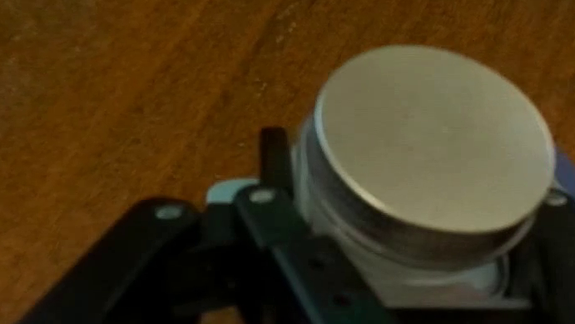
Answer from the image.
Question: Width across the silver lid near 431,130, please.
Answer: That'd be about 4.2 centimetres.

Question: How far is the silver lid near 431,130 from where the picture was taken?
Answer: Roughly 11.4 centimetres.

